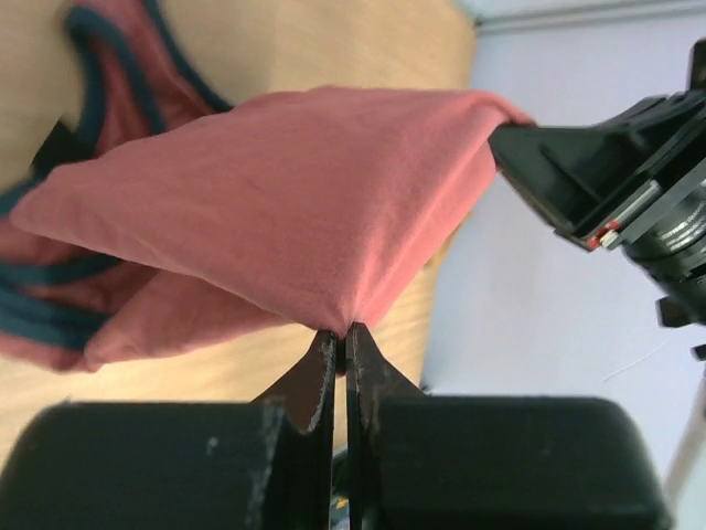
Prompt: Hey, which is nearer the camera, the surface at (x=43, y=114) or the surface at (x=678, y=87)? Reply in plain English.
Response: That's the surface at (x=43, y=114).

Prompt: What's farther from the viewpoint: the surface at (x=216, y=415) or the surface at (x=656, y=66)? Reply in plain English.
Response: The surface at (x=656, y=66), I'd say.

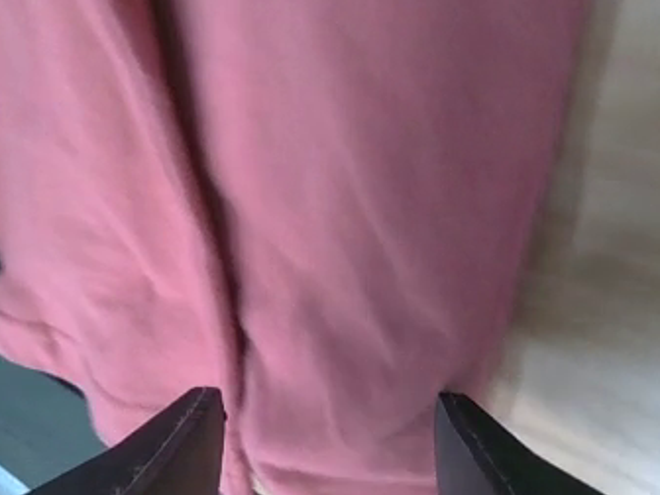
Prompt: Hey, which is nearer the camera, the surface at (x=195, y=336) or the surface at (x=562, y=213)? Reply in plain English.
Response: That's the surface at (x=562, y=213).

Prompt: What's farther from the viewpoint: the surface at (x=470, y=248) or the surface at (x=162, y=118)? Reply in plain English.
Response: The surface at (x=162, y=118), I'd say.

